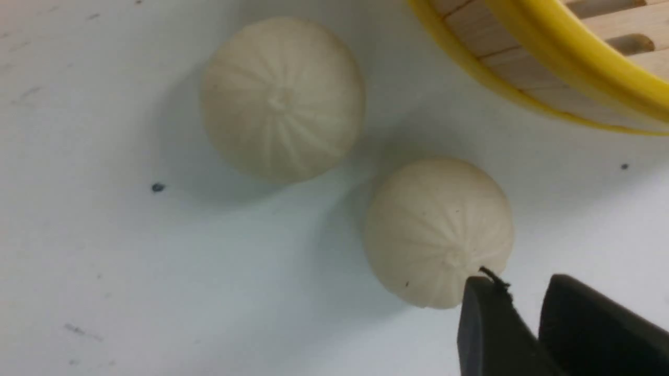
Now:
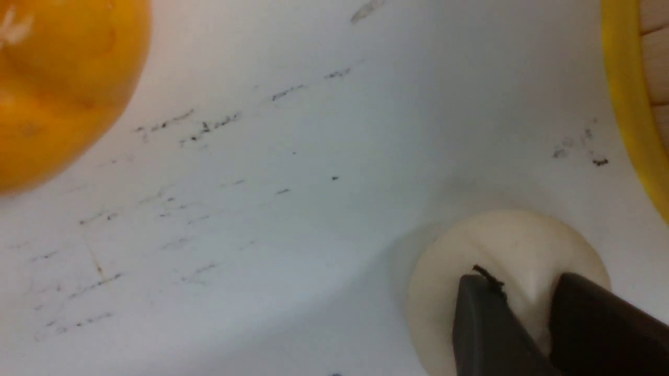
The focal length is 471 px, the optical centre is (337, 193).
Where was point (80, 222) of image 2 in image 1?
out of view
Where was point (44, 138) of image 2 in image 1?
out of view
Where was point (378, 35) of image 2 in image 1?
out of view
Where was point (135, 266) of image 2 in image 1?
out of view
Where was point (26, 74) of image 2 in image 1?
out of view
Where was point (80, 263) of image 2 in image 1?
out of view
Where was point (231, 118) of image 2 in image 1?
out of view
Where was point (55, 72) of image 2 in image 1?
out of view
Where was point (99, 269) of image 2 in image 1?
out of view
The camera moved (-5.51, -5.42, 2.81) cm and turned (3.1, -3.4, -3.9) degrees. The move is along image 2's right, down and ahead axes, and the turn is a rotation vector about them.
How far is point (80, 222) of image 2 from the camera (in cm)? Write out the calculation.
Same point in image 1: out of view, so can't triangulate
Depth ≈ 14.0 cm
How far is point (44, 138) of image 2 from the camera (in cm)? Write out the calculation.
Same point in image 1: out of view, so can't triangulate
Depth ≈ 9.5 cm
